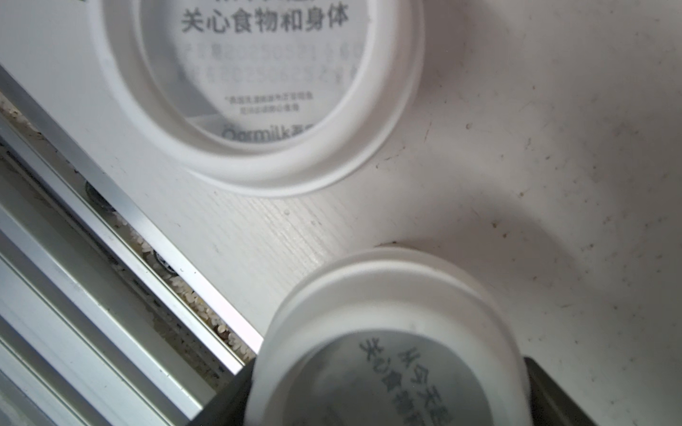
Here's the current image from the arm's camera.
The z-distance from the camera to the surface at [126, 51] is 71 mm.
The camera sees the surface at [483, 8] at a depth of 122 mm.
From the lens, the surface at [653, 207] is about 121 mm away.
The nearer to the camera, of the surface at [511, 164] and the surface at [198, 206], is the surface at [511, 164].
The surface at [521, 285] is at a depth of 135 mm.
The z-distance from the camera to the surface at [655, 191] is 120 mm.
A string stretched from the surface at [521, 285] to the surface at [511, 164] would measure 51 mm.
